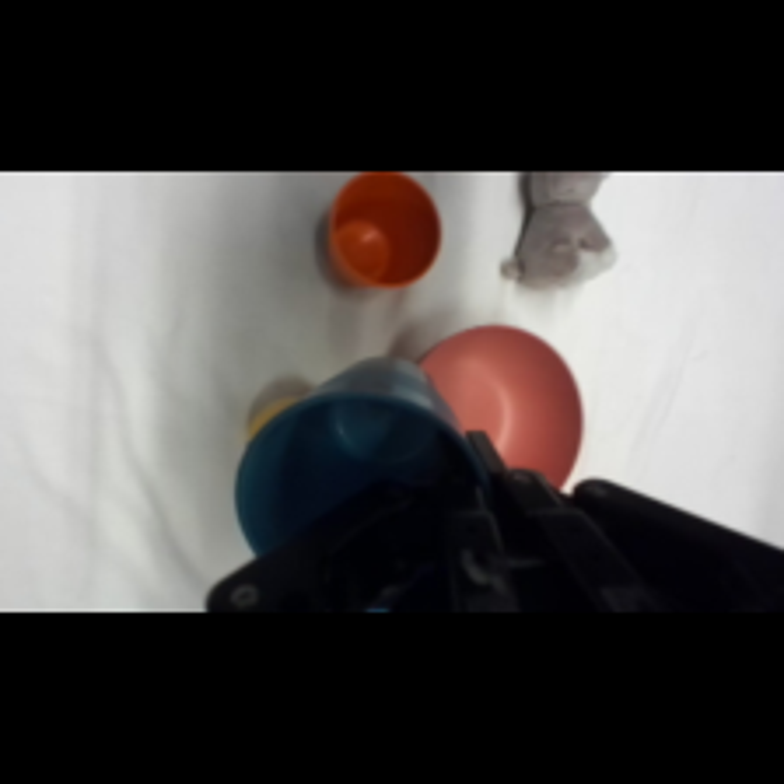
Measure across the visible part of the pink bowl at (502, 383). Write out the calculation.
Real size ≈ 15.7 cm
Edge pixels: (467, 334), (570, 471)
Size in pixels = √((570 - 467)² + (471 - 334)²) = 171 px
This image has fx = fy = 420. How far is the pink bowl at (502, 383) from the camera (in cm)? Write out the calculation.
Distance from the camera = focal length · real size / size in pixels = 420 · 15.7 / 171 = 38.6 cm
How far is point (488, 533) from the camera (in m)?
0.09
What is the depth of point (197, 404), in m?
0.34
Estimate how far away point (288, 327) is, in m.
0.36
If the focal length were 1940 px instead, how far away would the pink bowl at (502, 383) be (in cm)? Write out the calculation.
Distance from the camera = focal length · real size / size in pixels = 1940 · 15.7 / 171 = 178.1 cm
